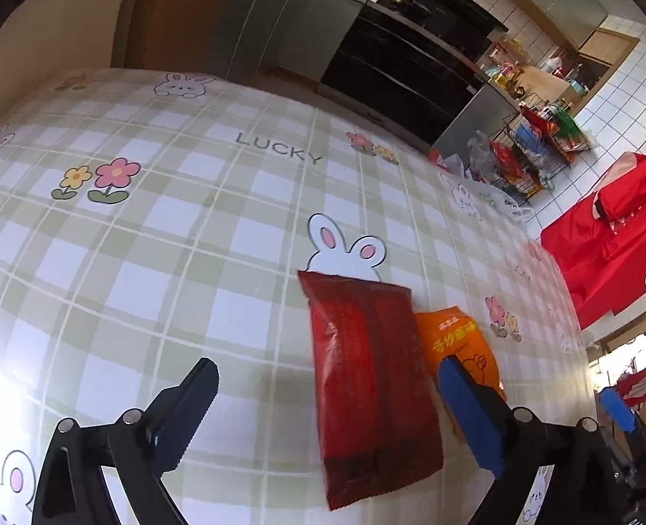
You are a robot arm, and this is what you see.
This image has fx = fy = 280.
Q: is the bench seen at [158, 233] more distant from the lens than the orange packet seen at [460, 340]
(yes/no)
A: no
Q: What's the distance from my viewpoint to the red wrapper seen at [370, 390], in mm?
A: 142 mm or so.
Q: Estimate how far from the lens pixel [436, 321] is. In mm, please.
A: Estimated at 210 mm.
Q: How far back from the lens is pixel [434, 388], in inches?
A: Estimated at 7.2 in.
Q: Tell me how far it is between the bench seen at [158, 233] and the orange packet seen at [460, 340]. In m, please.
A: My estimate is 0.247 m.
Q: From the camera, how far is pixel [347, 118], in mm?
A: Roughly 1580 mm.
